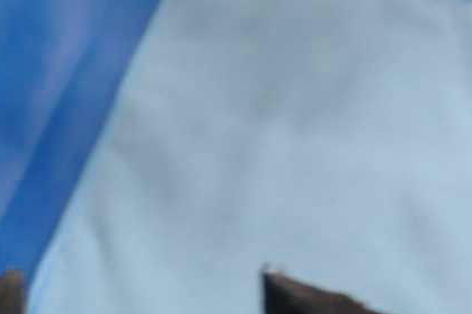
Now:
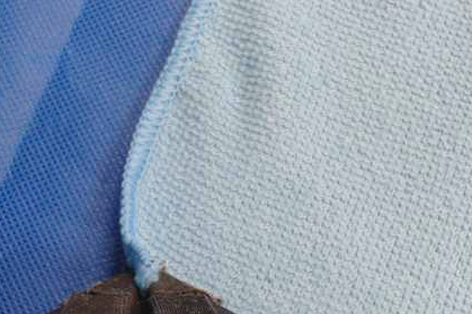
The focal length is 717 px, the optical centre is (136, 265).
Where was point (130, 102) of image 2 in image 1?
[37, 267]
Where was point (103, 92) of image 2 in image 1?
[23, 263]
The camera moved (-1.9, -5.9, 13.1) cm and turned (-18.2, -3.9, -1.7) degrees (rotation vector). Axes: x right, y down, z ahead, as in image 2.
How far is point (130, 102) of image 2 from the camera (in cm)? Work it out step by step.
Match in image 1: (37, 267)
Lens distortion: small
Without the rotation = (37, 267) rotated by (18.2, 3.9, 1.7) degrees = (86, 30)
Parallax in y = 30 − 102 = -72 px
Pixels from centre = 30 − 265 = -235 px
Depth = (focal length × move down − pixels from centre × move ahead) ÷ parallax = (717 × (-5.9) − (-235) × 13.1) ÷ (-72) = (-4230.3 − (-3078.5)) ÷ (-72) = -1151.8 ÷ (-72) = 16.0 cm
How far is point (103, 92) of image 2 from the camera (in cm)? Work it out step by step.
Match in image 1: (23, 263)
Lens distortion: small
Without the rotation = (23, 263) rotated by (18.2, 3.9, 1.7) degrees = (72, 25)
Parallax in y = 25 − 92 = -67 px
Pixels from centre = 25 − 265 = -240 px
Depth = (focal length × move down − pixels from centre × move ahead) ÷ parallax = (717 × (-5.9) − (-240) × 13.1) ÷ (-67) = (-4230.3 − (-3144)) ÷ (-67) = -1086.3 ÷ (-67) = 16.2 cm
